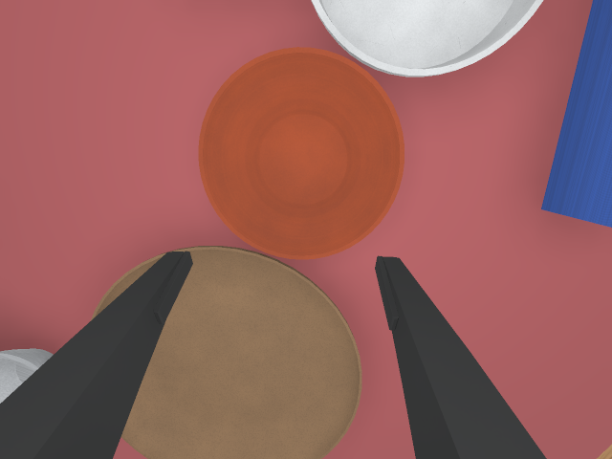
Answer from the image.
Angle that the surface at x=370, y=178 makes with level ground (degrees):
48°
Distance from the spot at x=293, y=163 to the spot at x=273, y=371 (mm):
163 mm
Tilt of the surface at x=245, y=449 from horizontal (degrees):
19°
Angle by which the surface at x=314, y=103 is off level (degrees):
45°
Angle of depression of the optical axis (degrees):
76°
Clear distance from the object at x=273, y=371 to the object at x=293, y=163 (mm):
14 mm
